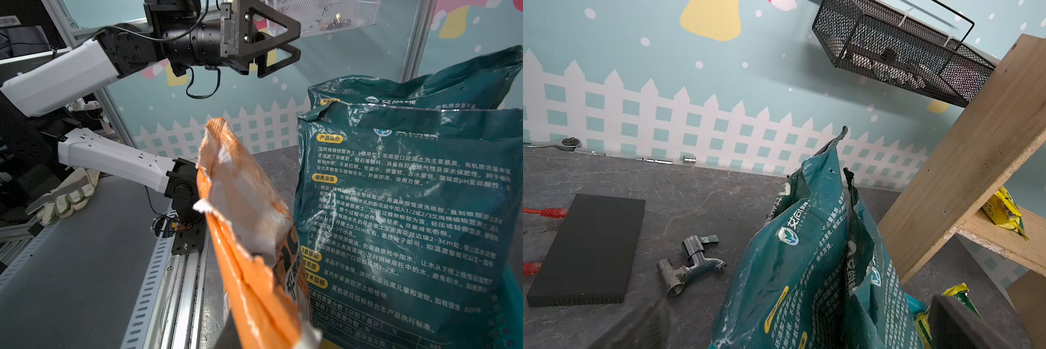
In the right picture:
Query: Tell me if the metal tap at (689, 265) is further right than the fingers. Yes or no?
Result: no
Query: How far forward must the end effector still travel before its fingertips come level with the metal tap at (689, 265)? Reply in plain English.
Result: In the pointing direction, the distance still to close between the jaws and the metal tap at (689, 265) is 26.4 cm.
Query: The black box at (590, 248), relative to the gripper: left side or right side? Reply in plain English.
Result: With the gripper as reference, the black box at (590, 248) sits to the left.
